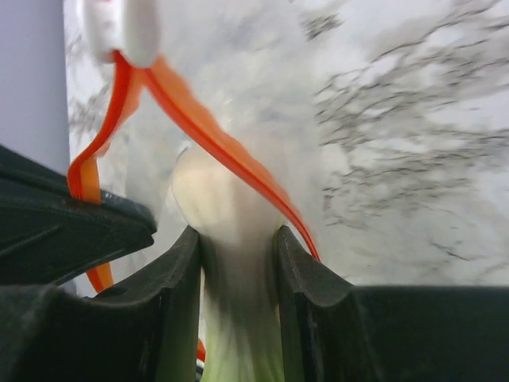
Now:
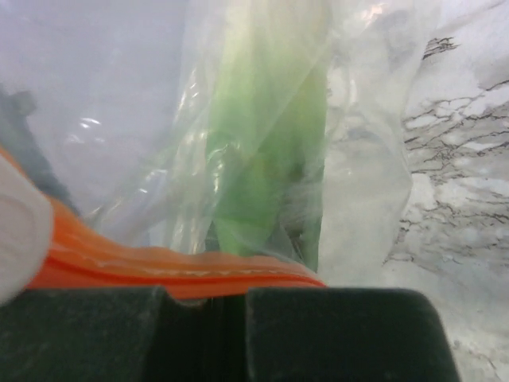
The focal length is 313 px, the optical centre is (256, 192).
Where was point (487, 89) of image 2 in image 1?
[372, 61]
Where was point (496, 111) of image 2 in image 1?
[382, 79]
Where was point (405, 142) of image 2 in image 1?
[315, 116]
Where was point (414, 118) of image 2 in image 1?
[317, 93]
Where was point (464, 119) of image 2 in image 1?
[358, 90]
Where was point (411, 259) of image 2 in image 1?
[340, 222]
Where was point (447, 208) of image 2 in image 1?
[360, 171]
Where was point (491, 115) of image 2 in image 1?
[380, 84]
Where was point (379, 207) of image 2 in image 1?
[303, 181]
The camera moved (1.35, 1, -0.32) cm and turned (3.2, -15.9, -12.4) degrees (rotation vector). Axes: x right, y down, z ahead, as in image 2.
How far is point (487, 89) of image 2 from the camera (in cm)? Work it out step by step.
Match in image 1: (372, 61)
Lens distortion: small
Corrected for the turn = (372, 61) rotated by (-3.2, 15.9, 12.4) degrees = (510, 103)
Disparity in x = 510 - 487 = 23 px
Pixels from centre = 510 - 256 = 254 px
Depth = (focal length * move right - pixels from centre * move ahead) / disparity = (313 * 1.35 - 254 * (-0.32)) / 23 = (422.55 - (-81.28)) / 23 = 503.83 / 23 = 21.9 cm
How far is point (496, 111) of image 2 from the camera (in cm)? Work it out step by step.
Match in image 1: (382, 79)
Lens distortion: small
Corrected for the turn = (382, 79) rotated by (-3.2, 15.9, 12.4) degrees = (520, 124)
Disparity in x = 520 - 496 = 24 px
Pixels from centre = 520 - 256 = 264 px
Depth = (focal length * move right - pixels from centre * move ahead) / disparity = (313 * 1.35 - 264 * (-0.32)) / 24 = (422.55 - (-84.48)) / 24 = 507.03 / 24 = 21.1 cm
